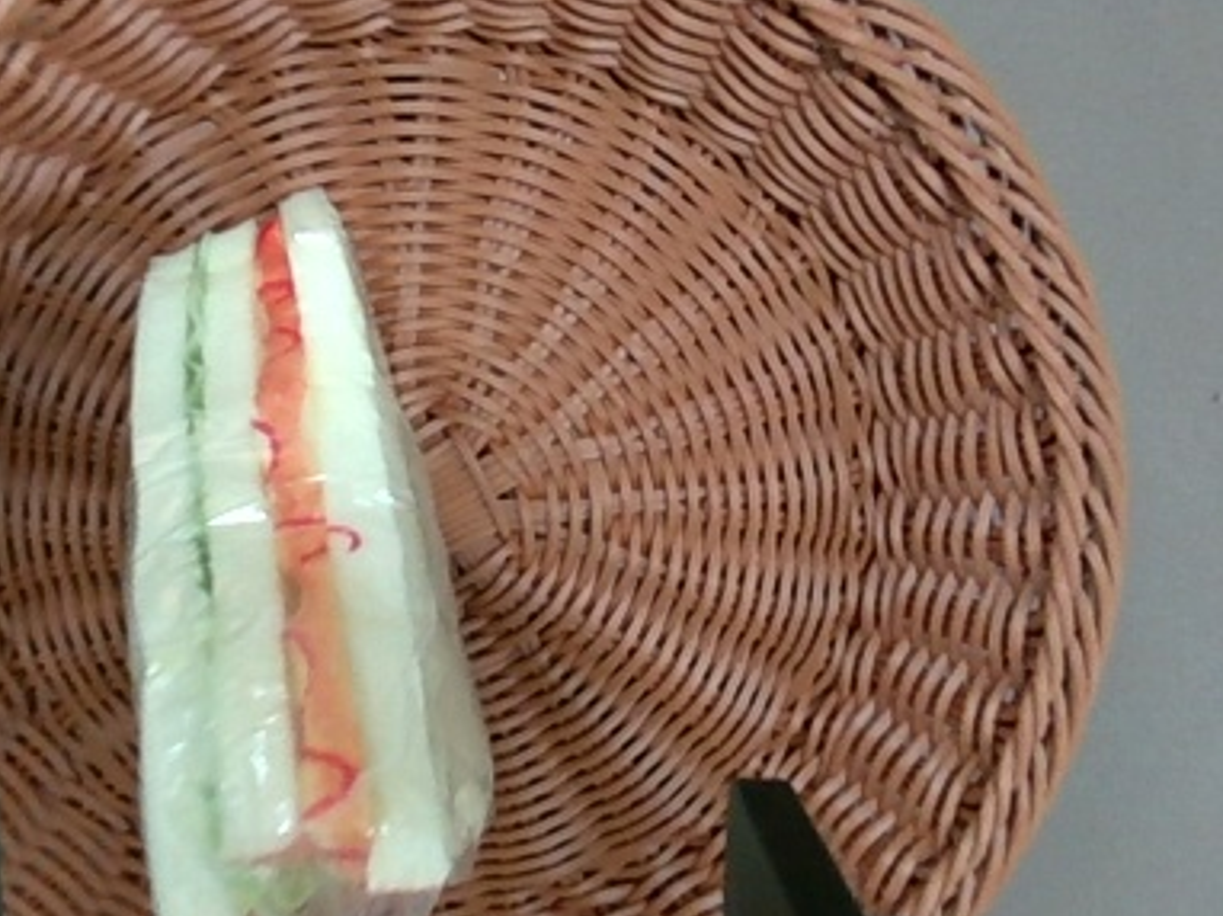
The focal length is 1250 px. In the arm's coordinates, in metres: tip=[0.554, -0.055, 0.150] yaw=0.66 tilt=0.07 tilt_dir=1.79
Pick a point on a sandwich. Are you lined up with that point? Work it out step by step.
Sandwich: pixel (280, 578)
Spot straight below the gripper: (380, 698)
Error right in the picture ≈ -0.018 m
Error up in the picture ≈ 0.016 m
Picture right, in the arm's axes = (cos(yaw), sin(yaw)) = (cos(0.66), sin(0.66)) = (0.790, 0.613)
Picture up, in the arm's axes = (-sin(yaw), cos(yaw)) = (-0.613, 0.790)
Move = error right × picture right + error up × picture up = -0.018 × (0.790, 0.613) + 0.016 × (-0.613, 0.790) = (-0.024, 0.002) m
Target = tip + move = (0.554, -0.055) + (-0.024, 0.002) = (0.530, -0.053) m
Length of the move = √((-0.024)² + 0.002²) = 0.024 m
Lined up (within 0.02 m)? 0.024 ≥ 0.02, so no
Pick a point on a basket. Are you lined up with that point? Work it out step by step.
Basket: pixel (776, 417)
Spot straight below the gripper: (380, 698)
Error right in the picture ≈ 0.091 m
Error up in the picture ≈ 0.034 m
Picture right, in the arm's axes = (cos(yaw), sin(yaw)) = (cos(0.66), sin(0.66)) = (0.790, 0.613)
Picture up, in the arm's axes = (-sin(yaw), cos(yaw)) = (-0.613, 0.790)
Move = error right × picture right + error up × picture up = 0.091 × (0.790, 0.613) + 0.034 × (-0.613, 0.790) = (0.051, 0.083) m
Target = tip + move = (0.554, -0.055) + (0.051, 0.083) = (0.605, 0.028) m
Length of the move = √(0.051² + 0.083²) = 0.097 m
Lined up (within 0.02 m)? 0.097 ≥ 0.02, so no
